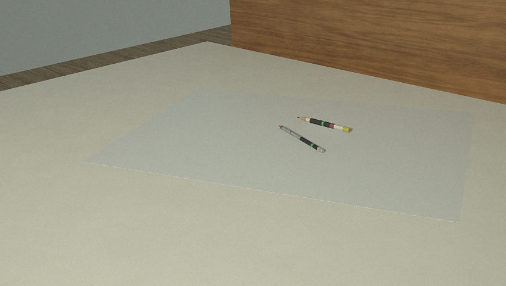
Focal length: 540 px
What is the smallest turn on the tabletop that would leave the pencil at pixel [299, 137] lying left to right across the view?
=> 61 deg
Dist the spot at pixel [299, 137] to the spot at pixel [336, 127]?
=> 81 millimeters
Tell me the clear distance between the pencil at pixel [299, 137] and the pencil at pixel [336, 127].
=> 50 millimeters
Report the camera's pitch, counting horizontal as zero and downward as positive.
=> 23 deg
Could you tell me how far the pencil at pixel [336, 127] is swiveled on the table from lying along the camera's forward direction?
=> 47 deg
